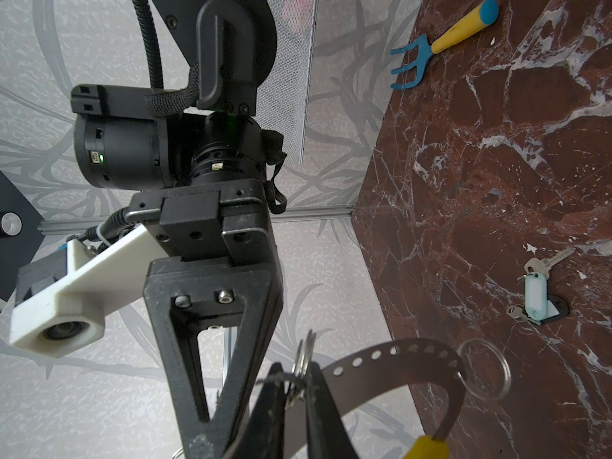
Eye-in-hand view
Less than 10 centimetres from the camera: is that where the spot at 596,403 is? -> No
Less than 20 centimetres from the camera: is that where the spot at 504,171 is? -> No
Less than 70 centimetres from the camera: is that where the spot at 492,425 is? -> Yes
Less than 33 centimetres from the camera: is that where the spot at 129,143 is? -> Yes
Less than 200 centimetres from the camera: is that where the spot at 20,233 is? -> Yes
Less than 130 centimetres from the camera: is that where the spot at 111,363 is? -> Yes
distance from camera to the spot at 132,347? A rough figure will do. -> About 59 centimetres
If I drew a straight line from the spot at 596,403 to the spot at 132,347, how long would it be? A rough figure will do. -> About 77 centimetres
